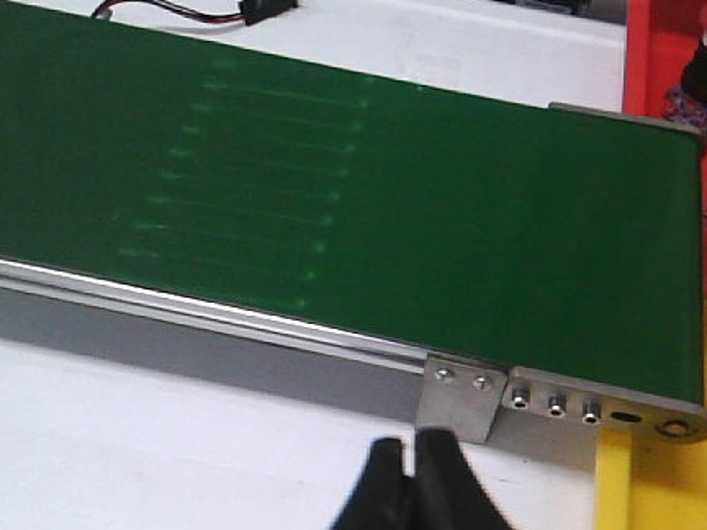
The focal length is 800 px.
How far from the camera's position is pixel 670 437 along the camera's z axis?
1.022 feet

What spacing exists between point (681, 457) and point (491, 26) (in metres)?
0.314

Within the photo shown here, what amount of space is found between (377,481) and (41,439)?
31.2cm

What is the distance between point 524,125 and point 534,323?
0.368 ft

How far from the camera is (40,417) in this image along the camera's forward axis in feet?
1.236

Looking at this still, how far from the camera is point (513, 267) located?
1.107 ft

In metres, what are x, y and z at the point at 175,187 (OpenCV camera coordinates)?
(-0.078, -0.034, 0.362)

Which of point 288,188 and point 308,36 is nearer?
point 288,188

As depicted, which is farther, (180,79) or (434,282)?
(180,79)

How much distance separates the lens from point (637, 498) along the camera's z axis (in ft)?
1.136

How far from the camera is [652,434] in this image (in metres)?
0.313

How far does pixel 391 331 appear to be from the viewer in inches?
12.60

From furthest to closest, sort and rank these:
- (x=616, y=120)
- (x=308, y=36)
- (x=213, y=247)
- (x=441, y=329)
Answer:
1. (x=308, y=36)
2. (x=616, y=120)
3. (x=213, y=247)
4. (x=441, y=329)

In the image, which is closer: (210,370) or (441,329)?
(441,329)

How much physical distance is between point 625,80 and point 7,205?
334 millimetres

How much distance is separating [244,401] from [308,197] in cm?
10.2

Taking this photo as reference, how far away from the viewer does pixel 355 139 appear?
37.9 cm

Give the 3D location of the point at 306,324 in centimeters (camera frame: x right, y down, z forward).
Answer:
(-1.9, 2.4, 32.2)

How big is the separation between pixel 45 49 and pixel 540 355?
0.927ft

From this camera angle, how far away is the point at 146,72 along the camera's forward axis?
1.321ft

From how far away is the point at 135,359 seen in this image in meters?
0.394

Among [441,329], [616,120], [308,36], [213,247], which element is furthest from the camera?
[308,36]

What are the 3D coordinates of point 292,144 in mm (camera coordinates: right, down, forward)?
(-28, -56, 377)
